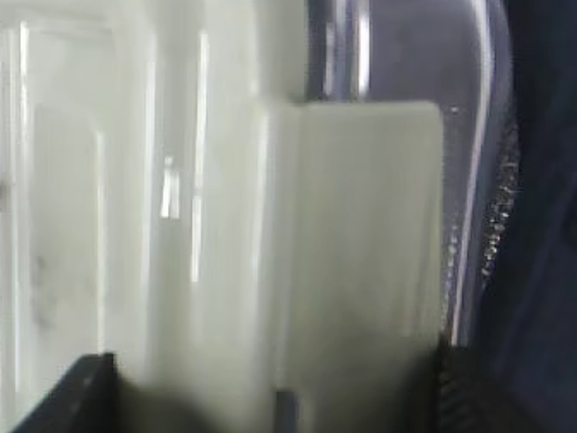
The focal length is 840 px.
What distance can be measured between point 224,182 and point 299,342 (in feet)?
0.067

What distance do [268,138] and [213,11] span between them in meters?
0.018

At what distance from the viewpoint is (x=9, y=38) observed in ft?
0.440

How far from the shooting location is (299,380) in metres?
0.097

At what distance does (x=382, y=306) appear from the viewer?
100 millimetres

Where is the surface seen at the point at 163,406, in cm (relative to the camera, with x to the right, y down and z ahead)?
(-1.5, 2.3, 10.3)

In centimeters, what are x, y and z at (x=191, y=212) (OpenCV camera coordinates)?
(-1.2, -0.1, 10.1)

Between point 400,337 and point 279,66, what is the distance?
0.118ft

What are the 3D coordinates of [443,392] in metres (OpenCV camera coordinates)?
(0.019, 0.021, 0.102)

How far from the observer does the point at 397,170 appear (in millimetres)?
98

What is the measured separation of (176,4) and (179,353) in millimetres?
43

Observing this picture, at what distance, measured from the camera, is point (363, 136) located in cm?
9.5

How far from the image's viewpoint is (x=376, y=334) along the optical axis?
10.0cm

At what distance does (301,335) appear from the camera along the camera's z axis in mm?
96

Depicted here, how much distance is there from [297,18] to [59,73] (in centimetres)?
4.6

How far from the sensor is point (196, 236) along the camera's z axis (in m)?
0.101

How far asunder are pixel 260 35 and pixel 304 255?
0.083 ft

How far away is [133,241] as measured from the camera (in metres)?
0.108
